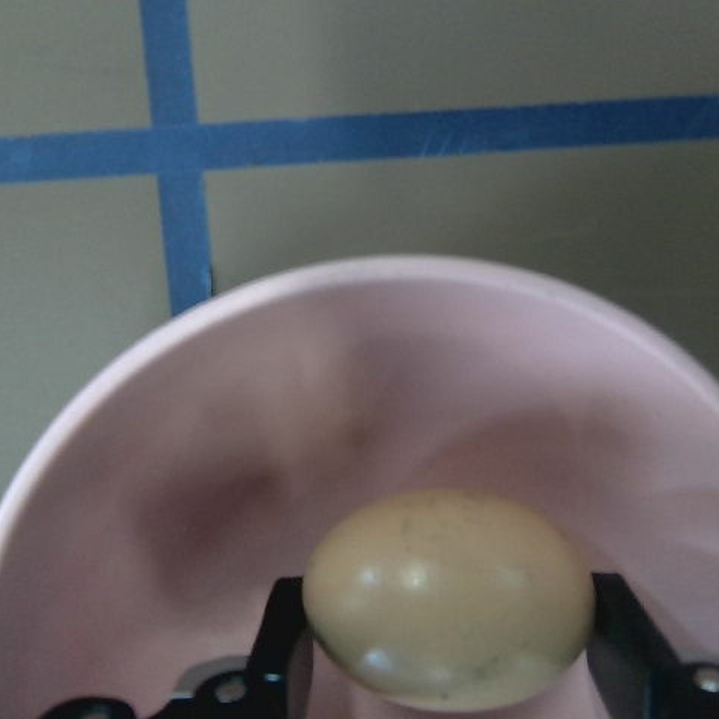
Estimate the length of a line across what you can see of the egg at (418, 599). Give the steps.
Actual size: about 5.5 cm
Edges: (304, 599), (592, 599)
Size in the image = 592 - 304 = 288 px
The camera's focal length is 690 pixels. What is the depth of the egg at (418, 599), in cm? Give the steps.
Distance = focal length * actual size / size in the image = 690 * 5.5 / 288 = 13.2 cm
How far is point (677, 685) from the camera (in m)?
0.108
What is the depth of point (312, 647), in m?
0.145
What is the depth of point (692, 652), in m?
0.142
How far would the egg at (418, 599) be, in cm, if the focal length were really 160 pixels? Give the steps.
Distance = focal length * actual size / size in the image = 160 * 5.5 / 288 = 3.1 cm
